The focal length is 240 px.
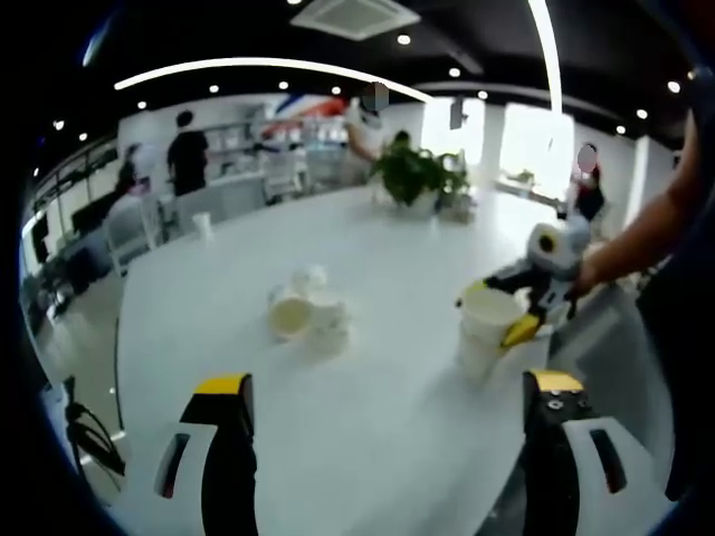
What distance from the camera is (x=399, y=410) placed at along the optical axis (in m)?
0.255

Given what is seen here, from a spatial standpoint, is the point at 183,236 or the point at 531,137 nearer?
the point at 183,236

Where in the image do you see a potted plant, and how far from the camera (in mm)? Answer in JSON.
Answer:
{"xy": [415, 178], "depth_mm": 799}

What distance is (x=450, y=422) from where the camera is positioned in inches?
9.35

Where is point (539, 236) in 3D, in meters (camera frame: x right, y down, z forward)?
(0.204, -0.049, 0.257)

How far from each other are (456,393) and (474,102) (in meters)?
6.128

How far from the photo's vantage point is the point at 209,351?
0.986ft

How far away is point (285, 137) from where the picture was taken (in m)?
4.240

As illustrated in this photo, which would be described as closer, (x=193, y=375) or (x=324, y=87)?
(x=193, y=375)

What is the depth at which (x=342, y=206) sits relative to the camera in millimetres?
1036

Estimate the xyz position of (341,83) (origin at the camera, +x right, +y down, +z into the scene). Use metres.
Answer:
(-1.001, -4.797, 4.510)

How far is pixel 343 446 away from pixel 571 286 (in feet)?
1.124

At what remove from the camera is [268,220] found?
33.95 inches

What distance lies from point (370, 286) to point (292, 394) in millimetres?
275

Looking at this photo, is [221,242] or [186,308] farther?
[221,242]

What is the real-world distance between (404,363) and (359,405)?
94mm

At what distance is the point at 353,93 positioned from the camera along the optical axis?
16.103 feet

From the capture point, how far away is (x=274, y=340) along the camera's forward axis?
1.124ft
